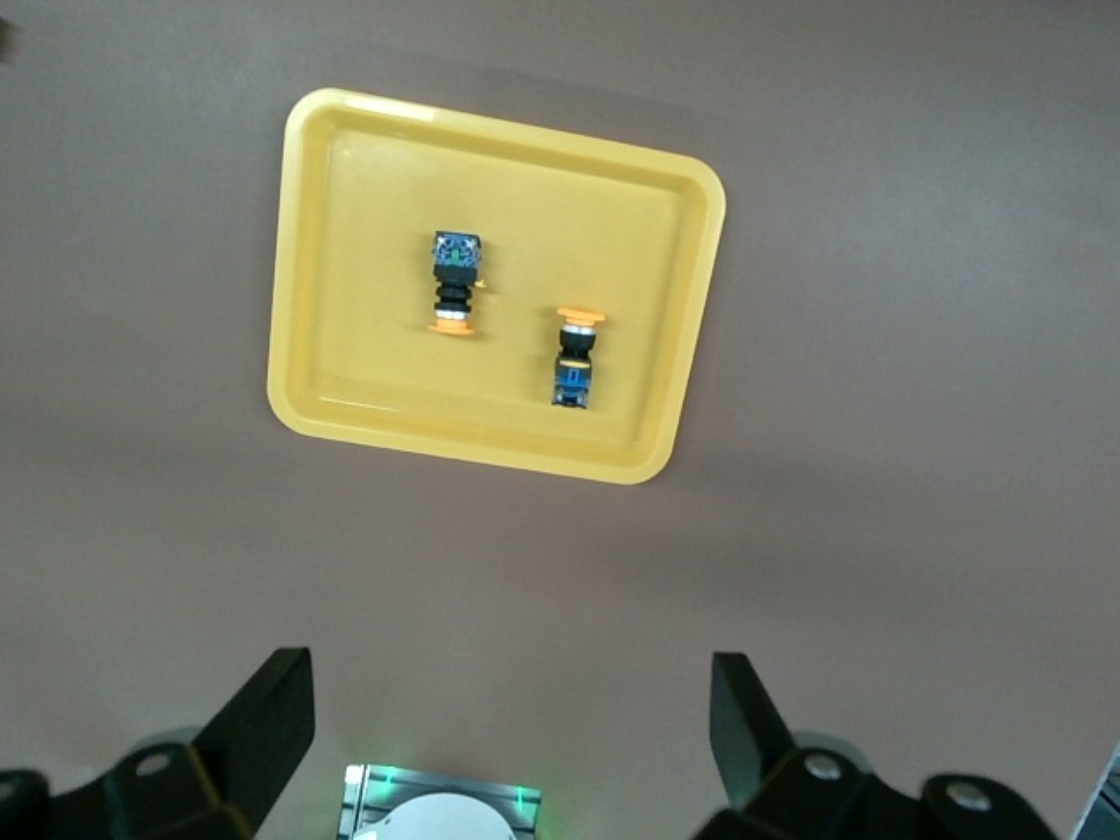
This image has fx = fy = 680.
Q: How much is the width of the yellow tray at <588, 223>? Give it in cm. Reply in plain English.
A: The width across the yellow tray at <588, 223> works out to 33.2cm.
